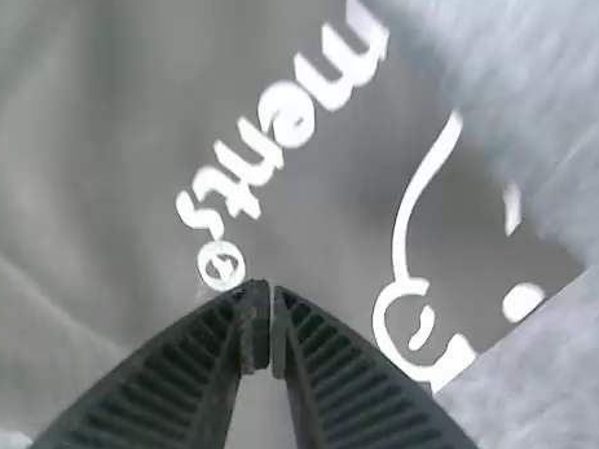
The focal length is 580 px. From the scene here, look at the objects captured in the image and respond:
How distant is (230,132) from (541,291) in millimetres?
105

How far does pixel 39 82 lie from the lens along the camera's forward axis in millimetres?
152

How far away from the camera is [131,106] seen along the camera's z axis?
15.5 cm

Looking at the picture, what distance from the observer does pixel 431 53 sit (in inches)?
5.81

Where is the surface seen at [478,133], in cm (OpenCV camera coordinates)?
(4.9, -2.5, 15.7)

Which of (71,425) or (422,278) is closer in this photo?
(71,425)

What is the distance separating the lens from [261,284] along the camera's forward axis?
0.134 metres

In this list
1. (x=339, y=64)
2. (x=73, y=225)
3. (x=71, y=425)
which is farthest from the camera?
(x=73, y=225)

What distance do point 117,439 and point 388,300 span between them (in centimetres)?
10.9

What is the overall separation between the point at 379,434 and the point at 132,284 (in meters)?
0.111

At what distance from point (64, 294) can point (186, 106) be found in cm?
7.2

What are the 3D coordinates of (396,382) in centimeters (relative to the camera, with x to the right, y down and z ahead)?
(1.7, 2.7, 10.1)

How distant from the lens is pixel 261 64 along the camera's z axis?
0.149 meters

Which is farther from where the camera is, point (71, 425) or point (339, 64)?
point (339, 64)

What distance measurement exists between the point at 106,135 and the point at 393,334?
0.343ft

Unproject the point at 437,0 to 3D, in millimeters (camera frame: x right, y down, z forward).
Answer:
(34, -55, 142)

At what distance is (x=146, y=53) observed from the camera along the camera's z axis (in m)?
0.149

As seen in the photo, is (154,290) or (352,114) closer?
(352,114)

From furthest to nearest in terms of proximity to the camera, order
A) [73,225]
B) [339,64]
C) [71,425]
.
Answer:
[73,225], [339,64], [71,425]

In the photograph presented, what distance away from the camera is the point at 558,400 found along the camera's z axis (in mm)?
197

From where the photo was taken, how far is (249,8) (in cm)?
14.3

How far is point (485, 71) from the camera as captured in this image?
14.9cm

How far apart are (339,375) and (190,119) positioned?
0.084m
